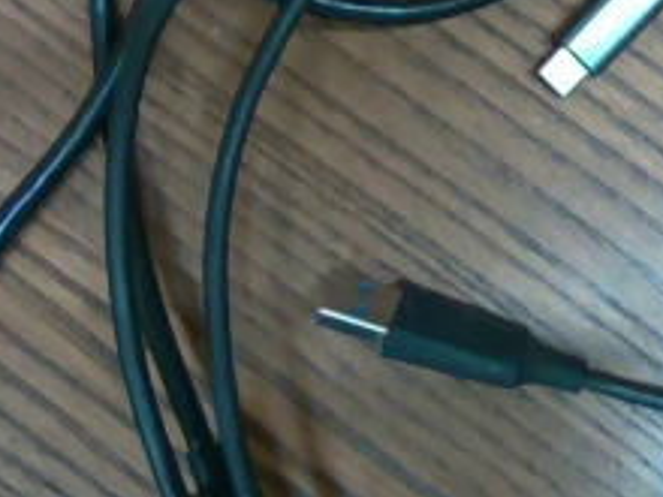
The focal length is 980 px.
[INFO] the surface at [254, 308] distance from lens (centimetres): 19.3
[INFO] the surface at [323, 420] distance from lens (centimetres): 19.0
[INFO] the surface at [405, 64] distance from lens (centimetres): 19.3
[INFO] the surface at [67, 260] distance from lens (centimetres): 19.9
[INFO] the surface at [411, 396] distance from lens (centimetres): 18.8
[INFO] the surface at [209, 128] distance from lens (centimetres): 19.7
